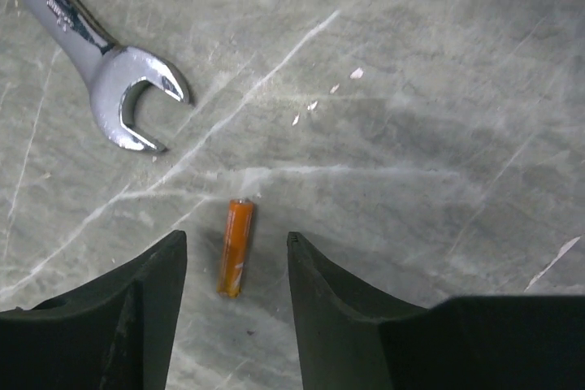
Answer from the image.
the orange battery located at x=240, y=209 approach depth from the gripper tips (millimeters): 9
